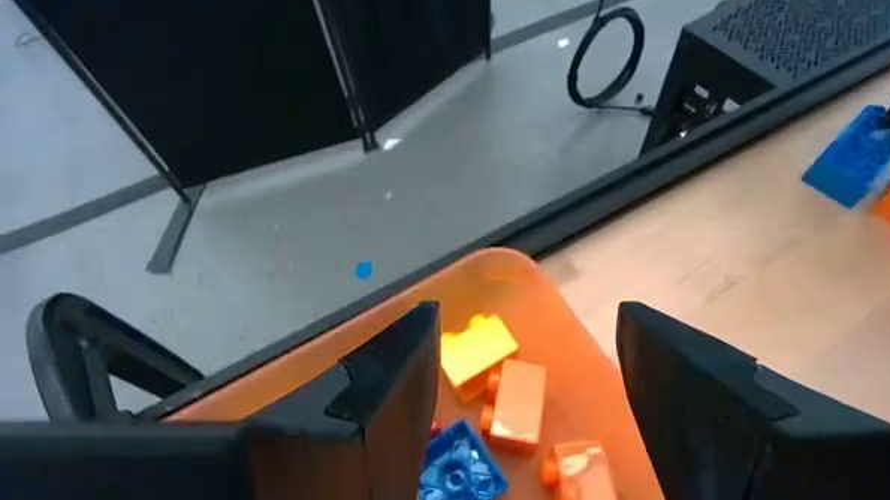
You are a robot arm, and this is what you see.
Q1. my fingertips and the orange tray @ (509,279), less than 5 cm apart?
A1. No

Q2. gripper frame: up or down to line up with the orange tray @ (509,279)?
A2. Down

